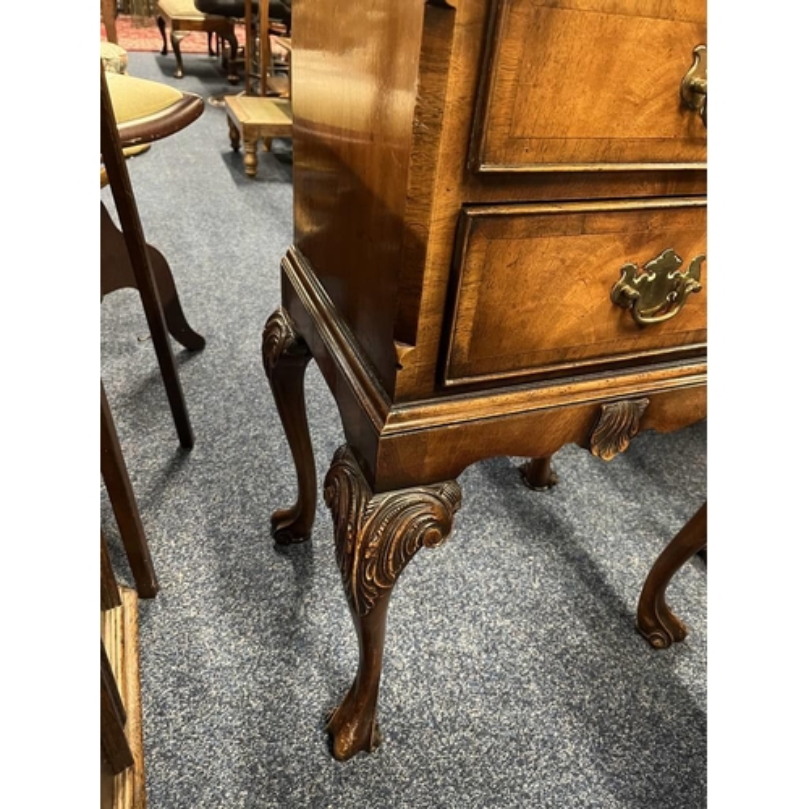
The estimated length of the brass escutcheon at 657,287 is 3.8 inches.
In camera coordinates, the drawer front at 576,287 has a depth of 37.5 inches.
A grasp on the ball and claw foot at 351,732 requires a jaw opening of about 2.4 inches.
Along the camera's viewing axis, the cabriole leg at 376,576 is 39.8 inches out.
